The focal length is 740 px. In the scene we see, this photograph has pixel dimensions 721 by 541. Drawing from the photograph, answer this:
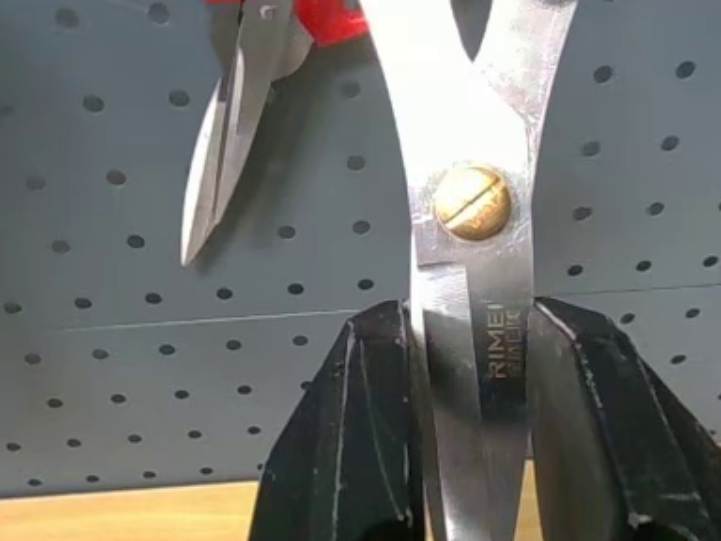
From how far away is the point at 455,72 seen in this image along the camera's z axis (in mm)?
92

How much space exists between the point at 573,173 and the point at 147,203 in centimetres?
13.3

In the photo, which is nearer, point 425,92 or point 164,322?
point 425,92

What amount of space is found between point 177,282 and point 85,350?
51 mm

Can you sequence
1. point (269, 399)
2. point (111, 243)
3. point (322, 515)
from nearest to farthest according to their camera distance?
point (322, 515), point (111, 243), point (269, 399)

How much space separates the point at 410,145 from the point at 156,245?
168 mm

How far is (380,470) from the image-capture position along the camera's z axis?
0.07 metres

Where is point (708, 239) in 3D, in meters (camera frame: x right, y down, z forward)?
(0.119, -0.011, 0.246)

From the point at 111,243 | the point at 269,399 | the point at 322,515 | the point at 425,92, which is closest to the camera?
the point at 322,515

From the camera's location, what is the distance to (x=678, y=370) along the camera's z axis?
0.29 meters

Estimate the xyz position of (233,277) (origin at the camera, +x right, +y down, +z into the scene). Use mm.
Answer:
(-42, 2, 254)

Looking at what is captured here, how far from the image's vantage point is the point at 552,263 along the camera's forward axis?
25.2 cm

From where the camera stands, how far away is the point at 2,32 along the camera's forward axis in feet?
0.66

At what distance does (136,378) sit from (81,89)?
120 millimetres

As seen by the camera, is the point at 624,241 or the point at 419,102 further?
the point at 624,241

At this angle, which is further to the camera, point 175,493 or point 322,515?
point 175,493

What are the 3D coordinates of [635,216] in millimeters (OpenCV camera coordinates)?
(91, -18, 239)

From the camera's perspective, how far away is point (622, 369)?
0.259 ft

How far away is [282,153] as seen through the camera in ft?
0.73

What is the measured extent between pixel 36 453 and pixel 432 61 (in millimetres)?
284

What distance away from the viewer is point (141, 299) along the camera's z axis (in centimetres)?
26.1

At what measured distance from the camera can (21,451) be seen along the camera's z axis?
0.32 m

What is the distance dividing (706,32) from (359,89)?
98 mm
